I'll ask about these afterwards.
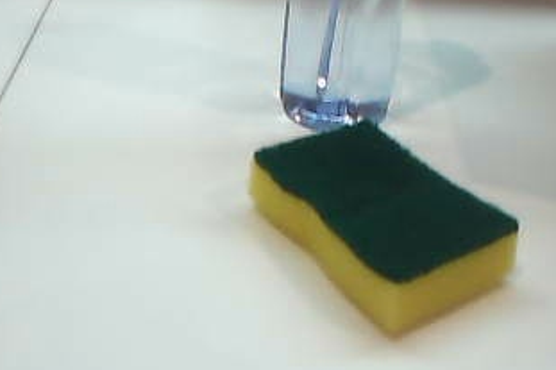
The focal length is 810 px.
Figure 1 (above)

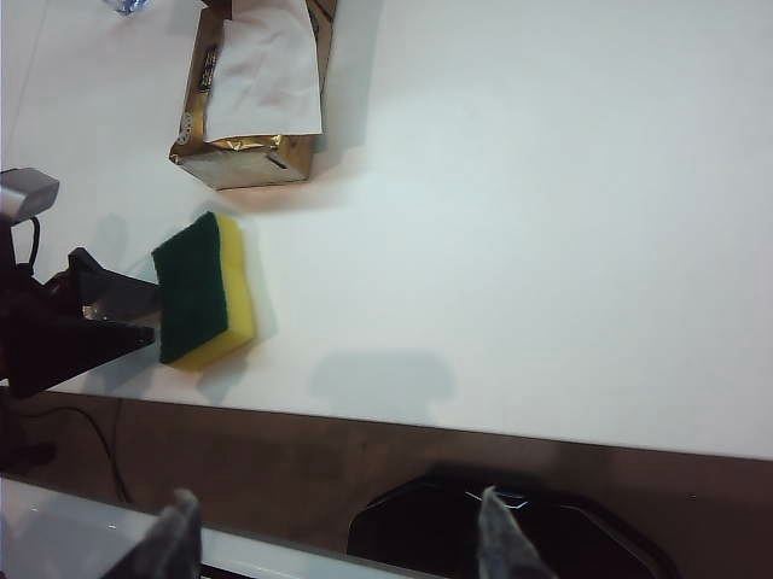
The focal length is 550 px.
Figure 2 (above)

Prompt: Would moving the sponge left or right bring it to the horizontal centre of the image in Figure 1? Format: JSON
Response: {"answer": "left"}

